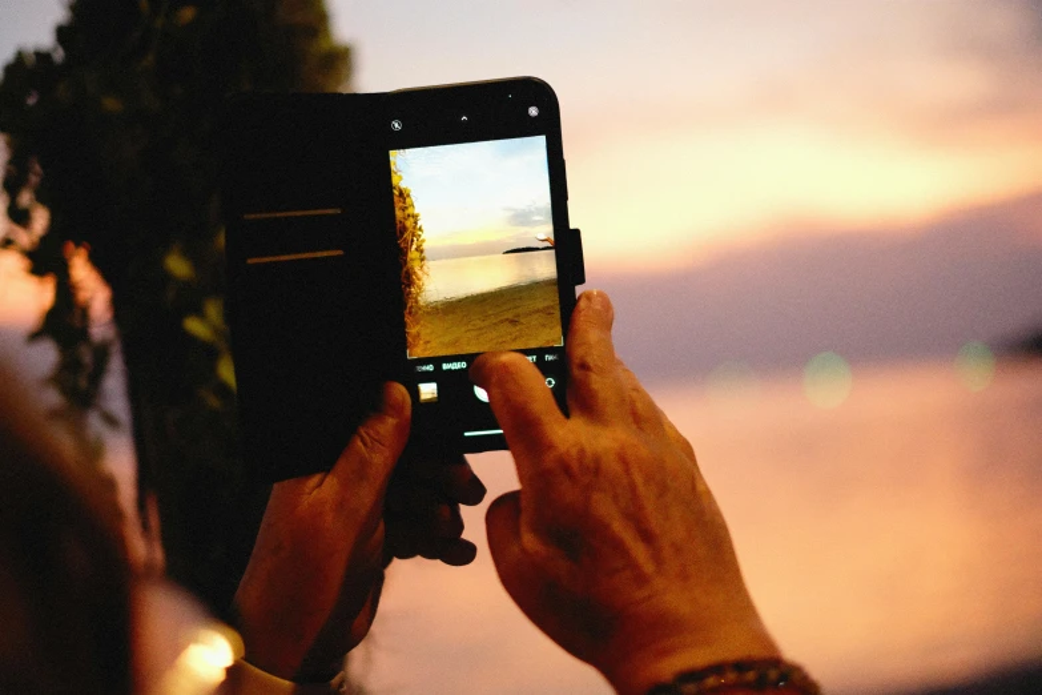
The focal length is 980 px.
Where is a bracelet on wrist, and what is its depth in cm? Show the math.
Location: (740, 679)
Endpoints: (648, 691), (808, 675)
Size in pixels = √((808 − 648)² + (691 − 675)²) = 161 px
Physical size ≈ 6.4 cm
Distance = focal length × physical size / size in pixels = 980 × 6.4 / 161 = 39.0 cm
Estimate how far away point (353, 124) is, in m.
0.527
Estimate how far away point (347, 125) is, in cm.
52.4
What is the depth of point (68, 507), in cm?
35.6
